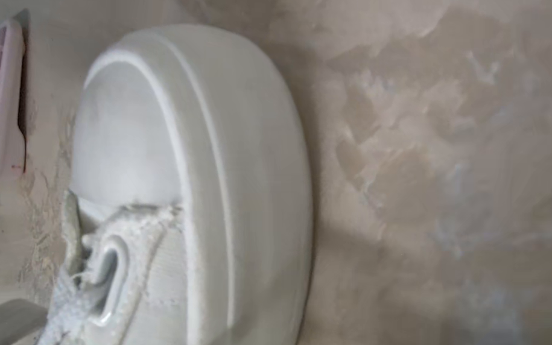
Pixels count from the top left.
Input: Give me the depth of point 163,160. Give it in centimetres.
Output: 10.4 cm
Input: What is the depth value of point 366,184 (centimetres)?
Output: 11.7 cm
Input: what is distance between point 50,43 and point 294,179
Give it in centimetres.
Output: 25.0 cm
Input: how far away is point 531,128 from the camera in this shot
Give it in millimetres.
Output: 91 mm
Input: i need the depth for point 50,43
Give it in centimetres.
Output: 29.4 cm
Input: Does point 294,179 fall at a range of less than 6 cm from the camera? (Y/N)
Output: N
